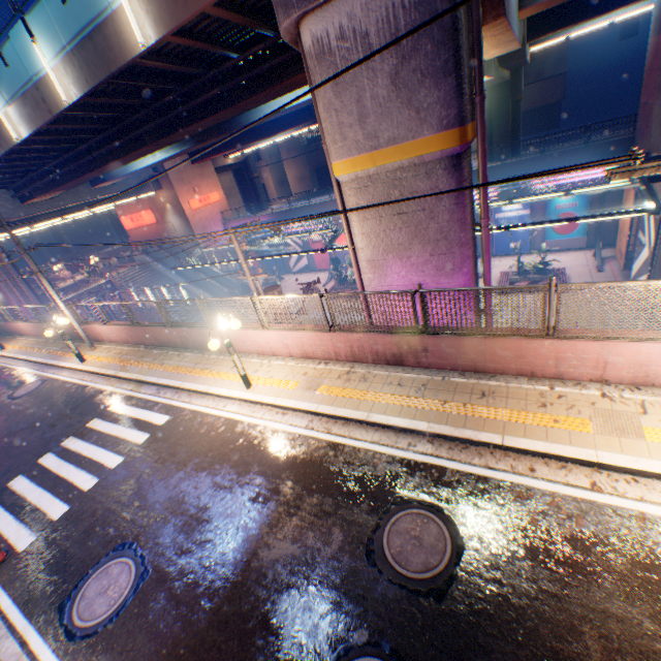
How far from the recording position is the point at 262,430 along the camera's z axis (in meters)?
8.44

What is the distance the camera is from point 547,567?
4.53 meters

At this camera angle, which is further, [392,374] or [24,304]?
[24,304]

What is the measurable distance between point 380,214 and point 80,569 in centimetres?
1002

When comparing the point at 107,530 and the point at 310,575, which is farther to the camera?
the point at 107,530

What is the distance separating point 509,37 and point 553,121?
4298 cm

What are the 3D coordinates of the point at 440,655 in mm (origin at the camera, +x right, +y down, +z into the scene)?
(1355, 4000, 4070)

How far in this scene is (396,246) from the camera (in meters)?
8.80

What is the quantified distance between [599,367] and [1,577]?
500 inches

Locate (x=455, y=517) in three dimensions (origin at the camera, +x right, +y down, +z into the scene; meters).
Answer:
(2.05, 3.06, 5.40)

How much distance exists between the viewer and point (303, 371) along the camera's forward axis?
9891 millimetres

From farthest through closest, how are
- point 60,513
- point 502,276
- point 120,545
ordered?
point 502,276, point 60,513, point 120,545

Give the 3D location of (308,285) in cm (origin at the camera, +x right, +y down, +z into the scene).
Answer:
(-107, -217, 1598)

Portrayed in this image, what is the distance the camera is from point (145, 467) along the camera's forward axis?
331 inches

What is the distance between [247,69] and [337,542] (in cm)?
1505

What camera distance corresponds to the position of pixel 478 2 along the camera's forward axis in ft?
20.7

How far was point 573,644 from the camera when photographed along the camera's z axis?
3.85 meters

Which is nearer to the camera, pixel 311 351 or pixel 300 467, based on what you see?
pixel 300 467

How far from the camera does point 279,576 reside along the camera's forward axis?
17.5ft

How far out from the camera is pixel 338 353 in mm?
9609

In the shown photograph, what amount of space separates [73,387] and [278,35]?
50.1ft

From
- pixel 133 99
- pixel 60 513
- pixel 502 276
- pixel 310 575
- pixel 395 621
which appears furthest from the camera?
pixel 502 276

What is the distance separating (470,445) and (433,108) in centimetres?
683
